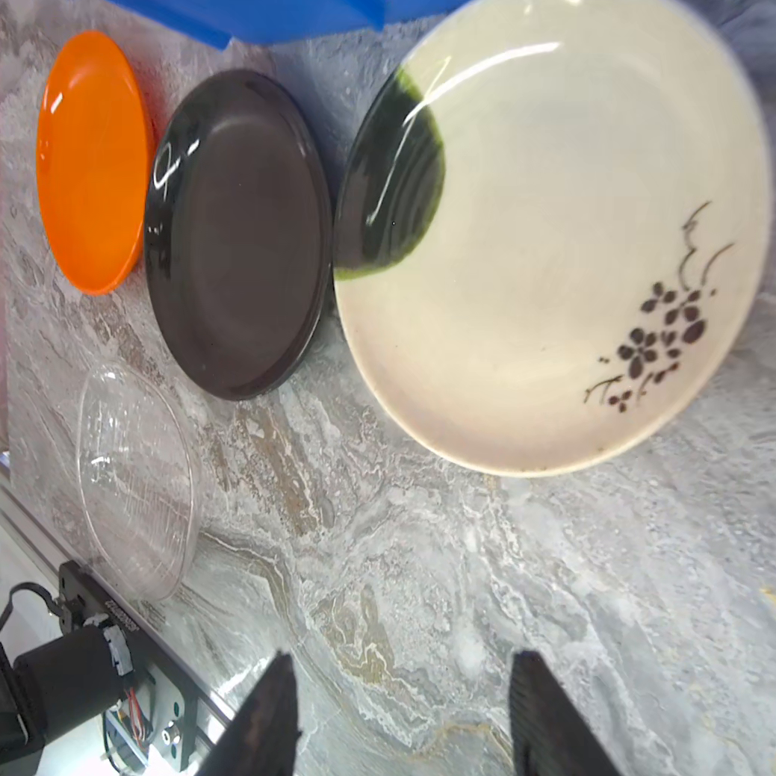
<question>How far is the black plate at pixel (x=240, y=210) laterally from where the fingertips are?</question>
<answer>Looks like 8.4 cm to the left.</answer>
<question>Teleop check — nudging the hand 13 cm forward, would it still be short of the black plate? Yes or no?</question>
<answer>Yes</answer>
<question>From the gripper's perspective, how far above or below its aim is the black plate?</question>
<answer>Offset is 5.2 cm up.</answer>
